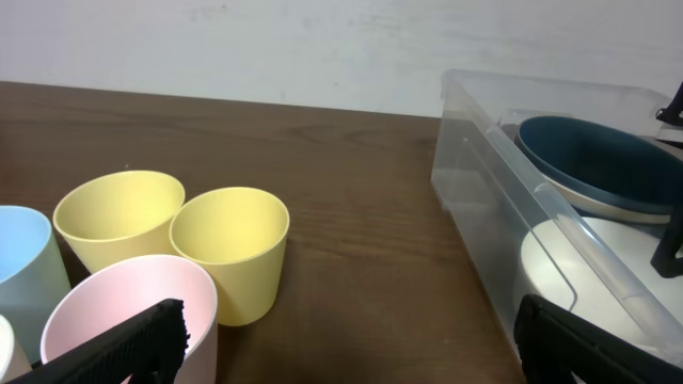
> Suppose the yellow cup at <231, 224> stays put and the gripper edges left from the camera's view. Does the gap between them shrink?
Yes
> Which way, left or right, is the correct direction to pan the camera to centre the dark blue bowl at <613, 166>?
Right
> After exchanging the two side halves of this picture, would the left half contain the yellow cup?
No
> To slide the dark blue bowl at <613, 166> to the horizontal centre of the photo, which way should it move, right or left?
Left
